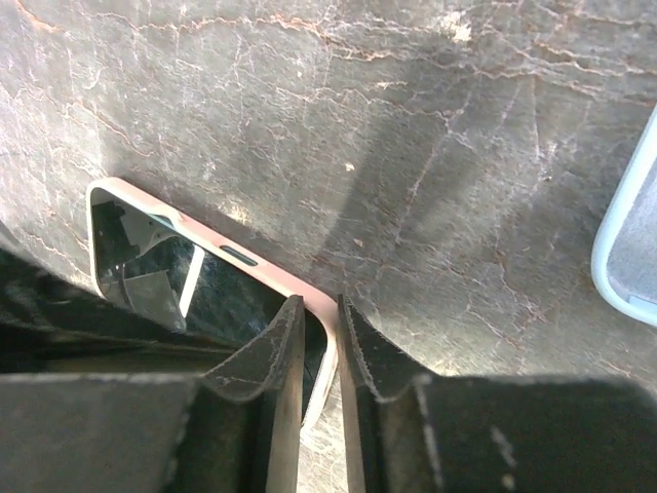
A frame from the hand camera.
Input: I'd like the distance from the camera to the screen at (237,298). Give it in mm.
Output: 173 mm
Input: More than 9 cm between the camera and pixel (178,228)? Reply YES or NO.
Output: YES
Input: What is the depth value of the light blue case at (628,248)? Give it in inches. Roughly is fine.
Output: 4 in
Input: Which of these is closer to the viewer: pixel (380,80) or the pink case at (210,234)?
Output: pixel (380,80)
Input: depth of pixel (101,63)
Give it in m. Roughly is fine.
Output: 0.18 m
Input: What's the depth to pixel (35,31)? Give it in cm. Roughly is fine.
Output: 20 cm
